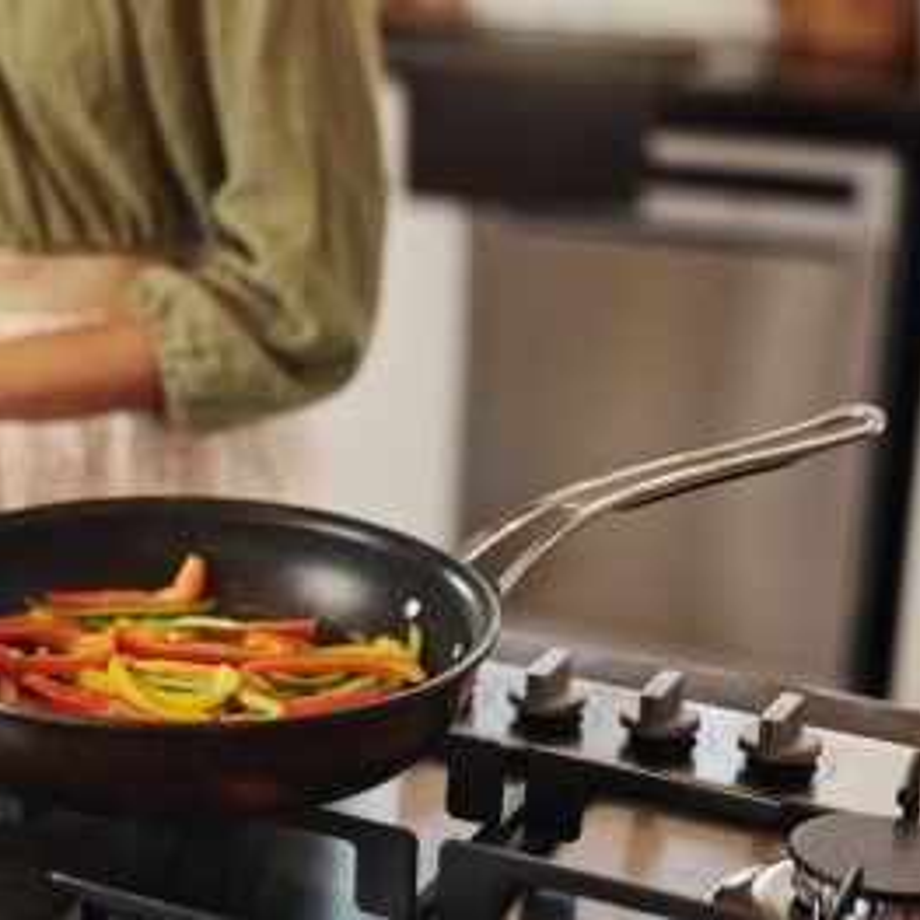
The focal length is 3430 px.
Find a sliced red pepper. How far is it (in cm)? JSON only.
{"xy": [334, 666], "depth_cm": 155.6}
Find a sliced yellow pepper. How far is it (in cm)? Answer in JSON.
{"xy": [148, 694], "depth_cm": 152.1}
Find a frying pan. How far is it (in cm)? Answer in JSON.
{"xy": [243, 582], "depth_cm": 165.0}
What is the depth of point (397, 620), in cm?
159.9
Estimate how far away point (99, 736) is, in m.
1.39
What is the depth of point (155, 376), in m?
2.02
